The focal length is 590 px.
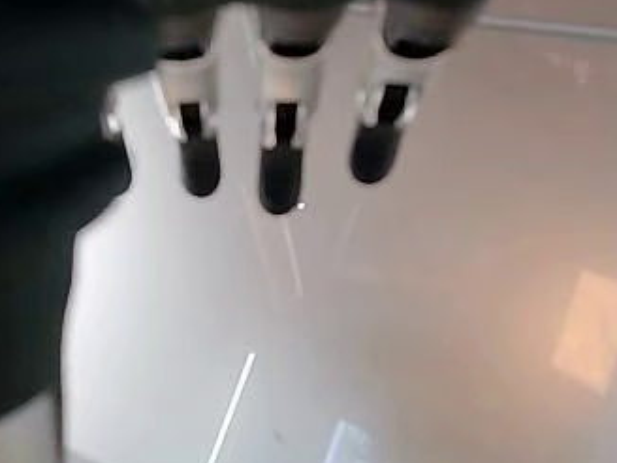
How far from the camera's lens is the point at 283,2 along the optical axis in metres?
0.079

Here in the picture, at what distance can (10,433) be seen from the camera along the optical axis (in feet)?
0.201

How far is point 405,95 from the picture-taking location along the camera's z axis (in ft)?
0.516

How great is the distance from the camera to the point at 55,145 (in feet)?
0.179

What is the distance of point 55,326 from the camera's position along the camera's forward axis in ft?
0.204

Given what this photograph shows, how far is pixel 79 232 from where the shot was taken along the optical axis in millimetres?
60

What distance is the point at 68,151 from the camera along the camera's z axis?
56 millimetres
